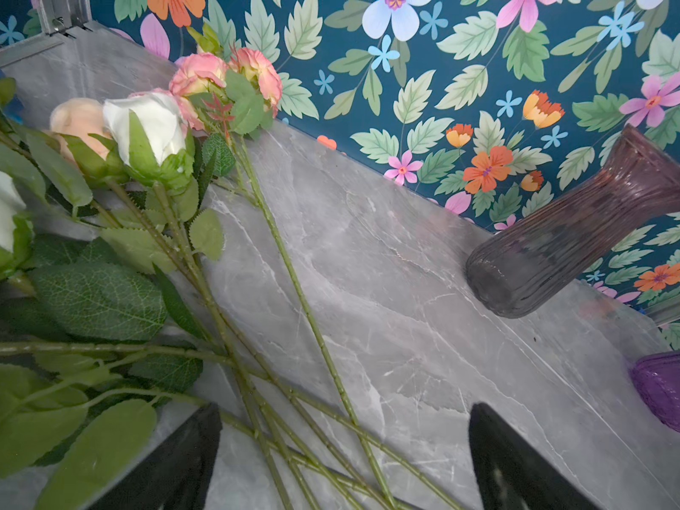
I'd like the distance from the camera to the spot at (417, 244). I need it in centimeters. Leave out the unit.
38.9
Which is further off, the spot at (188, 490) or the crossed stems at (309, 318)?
crossed stems at (309, 318)
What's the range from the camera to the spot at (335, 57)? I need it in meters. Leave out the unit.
0.378
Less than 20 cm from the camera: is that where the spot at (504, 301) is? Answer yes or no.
No
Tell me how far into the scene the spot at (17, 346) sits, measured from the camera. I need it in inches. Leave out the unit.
5.6
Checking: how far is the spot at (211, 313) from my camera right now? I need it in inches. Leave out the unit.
7.9
